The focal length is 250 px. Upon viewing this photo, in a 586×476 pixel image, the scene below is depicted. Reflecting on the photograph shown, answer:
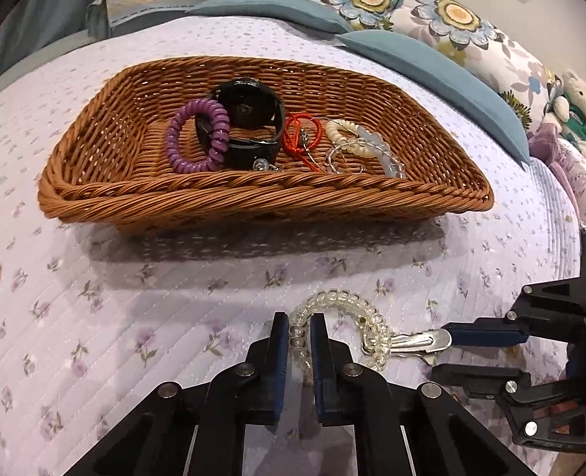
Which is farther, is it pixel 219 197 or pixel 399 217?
pixel 399 217

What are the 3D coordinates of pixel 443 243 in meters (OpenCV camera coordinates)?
(0.125, 0.003, 0.185)

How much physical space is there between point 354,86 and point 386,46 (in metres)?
0.501

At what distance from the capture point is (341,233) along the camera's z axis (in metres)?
0.168

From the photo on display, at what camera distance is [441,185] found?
0.126m

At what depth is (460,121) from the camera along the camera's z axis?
1.513 feet

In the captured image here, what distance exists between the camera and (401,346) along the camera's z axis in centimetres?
12.2

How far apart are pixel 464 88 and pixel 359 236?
25.59 inches

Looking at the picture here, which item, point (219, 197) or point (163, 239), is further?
point (163, 239)

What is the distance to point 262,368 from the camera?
0.080 metres

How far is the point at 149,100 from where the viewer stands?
18.0cm

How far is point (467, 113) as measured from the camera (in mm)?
499

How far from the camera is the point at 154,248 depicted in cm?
12.7

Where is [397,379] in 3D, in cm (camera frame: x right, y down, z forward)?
(5.6, 7.6, 11.3)

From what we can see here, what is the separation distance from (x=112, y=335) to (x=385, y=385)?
12.0cm

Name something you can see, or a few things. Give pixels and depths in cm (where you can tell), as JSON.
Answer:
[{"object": "clear bracelet", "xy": [339, 323]}, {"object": "bed", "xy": [101, 323], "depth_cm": 9.4}, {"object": "basket", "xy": [266, 208], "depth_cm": 9.3}]

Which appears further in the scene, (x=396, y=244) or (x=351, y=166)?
(x=351, y=166)

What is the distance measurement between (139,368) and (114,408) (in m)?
0.025
